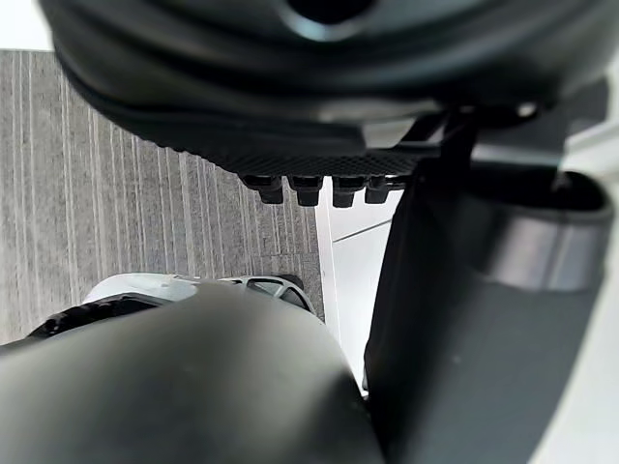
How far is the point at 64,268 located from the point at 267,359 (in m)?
0.59

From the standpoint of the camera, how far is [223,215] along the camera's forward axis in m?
0.58

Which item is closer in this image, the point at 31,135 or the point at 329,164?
the point at 329,164

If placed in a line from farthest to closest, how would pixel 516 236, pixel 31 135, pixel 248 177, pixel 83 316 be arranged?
pixel 31 135
pixel 83 316
pixel 248 177
pixel 516 236

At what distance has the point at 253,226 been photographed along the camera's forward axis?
60.6cm

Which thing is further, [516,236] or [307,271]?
[307,271]

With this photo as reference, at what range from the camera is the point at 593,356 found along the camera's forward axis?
15.4 cm

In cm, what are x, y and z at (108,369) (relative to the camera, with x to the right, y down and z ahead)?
(-4.4, 2.5, 5.9)

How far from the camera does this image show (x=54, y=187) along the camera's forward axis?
49.1 cm

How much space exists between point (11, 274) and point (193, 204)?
30.3 centimetres

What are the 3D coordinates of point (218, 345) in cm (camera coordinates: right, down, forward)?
(-2.5, 2.3, 6.8)

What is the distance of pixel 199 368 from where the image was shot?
61mm

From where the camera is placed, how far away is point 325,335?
0.09 m

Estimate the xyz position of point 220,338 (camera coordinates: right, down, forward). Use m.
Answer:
(-0.025, 0.022, 0.070)

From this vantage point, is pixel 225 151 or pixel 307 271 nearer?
pixel 225 151

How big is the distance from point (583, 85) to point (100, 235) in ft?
2.08

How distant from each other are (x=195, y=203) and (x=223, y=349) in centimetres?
56.1

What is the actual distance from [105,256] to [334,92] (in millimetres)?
600

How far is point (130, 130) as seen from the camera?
0.06 meters

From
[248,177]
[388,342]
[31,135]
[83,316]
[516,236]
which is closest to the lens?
[516,236]

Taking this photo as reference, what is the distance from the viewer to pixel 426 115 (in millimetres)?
49

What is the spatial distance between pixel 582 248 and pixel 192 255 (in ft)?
1.95

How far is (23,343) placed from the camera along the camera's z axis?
0.08 m
